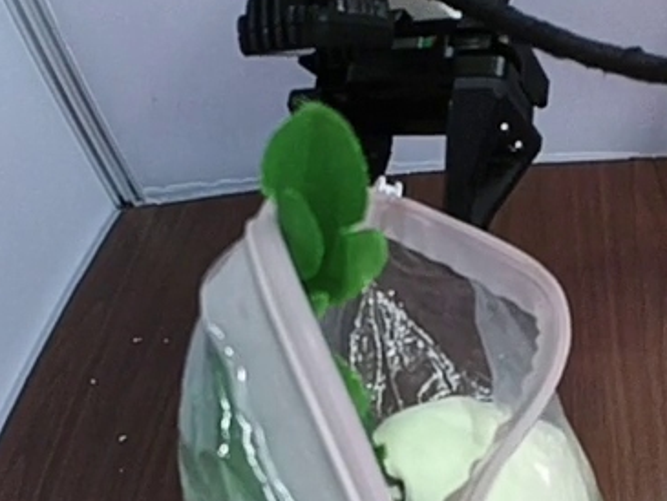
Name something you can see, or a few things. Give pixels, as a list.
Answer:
- radish (501, 485)
- zipper (556, 317)

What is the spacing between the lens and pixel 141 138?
29.78 inches

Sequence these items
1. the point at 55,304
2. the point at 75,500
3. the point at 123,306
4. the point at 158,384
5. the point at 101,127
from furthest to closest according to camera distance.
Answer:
the point at 101,127, the point at 55,304, the point at 123,306, the point at 158,384, the point at 75,500

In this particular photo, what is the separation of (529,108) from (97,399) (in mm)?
453

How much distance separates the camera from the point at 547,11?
556 millimetres

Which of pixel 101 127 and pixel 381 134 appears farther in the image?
pixel 101 127

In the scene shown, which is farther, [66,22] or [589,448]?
[66,22]

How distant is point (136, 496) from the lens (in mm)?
437

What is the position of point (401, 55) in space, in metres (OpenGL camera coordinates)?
(0.026, 0.079, -0.241)

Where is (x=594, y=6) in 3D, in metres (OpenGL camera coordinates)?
(0.251, 0.247, -0.539)

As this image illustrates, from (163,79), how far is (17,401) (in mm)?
392

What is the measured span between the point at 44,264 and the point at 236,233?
9.26 inches

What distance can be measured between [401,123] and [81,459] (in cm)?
40.2

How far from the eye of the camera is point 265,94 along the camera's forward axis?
0.69 meters

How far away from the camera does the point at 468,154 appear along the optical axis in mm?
229

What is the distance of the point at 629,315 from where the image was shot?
1.427 ft

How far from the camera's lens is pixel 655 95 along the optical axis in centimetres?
58.7

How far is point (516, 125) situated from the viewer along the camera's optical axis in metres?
0.24
